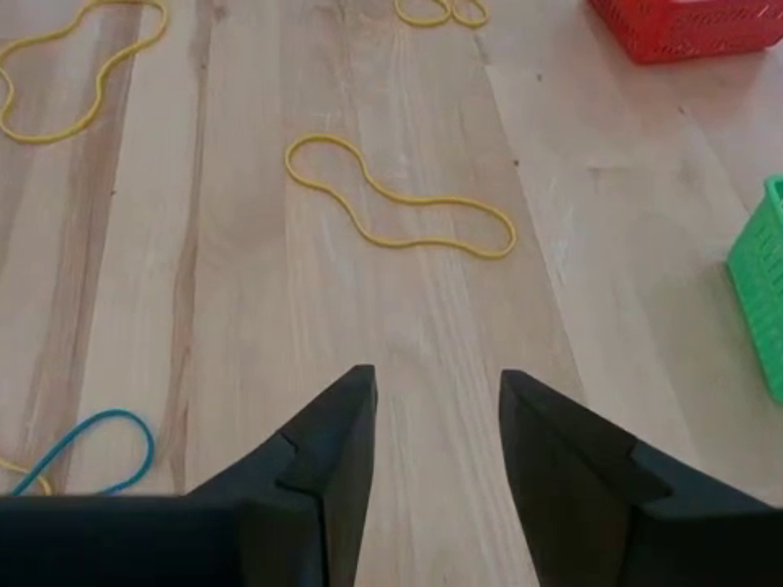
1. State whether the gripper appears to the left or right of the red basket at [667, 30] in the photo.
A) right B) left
B
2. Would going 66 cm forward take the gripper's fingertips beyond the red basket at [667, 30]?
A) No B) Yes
B
